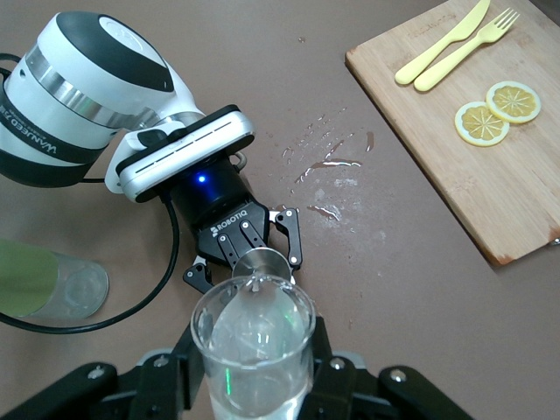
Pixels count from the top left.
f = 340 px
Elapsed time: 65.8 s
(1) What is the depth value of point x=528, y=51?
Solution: Somewhere near 416 mm.
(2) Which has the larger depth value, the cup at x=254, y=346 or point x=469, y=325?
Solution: I think point x=469, y=325.
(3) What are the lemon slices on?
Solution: The lemon slices are on the wooden cutting board.
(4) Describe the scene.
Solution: A white and black robot arm with a black gripper reaches over a brownish-grey table, near a clear glass at the camera's own gripper. A wooden board at the upper right holds a yellow knife, a yellow fork and two lemon slices. Some liquid is spilled on the table, and another cup with a green part is at the left.
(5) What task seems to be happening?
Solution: Preparing a drink with robot arms
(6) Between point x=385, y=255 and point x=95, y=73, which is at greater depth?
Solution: Point x=385, y=255 is further.
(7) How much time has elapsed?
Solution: The elapsed time is 65.8 s.
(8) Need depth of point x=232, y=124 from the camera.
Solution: 249 mm, roughly.
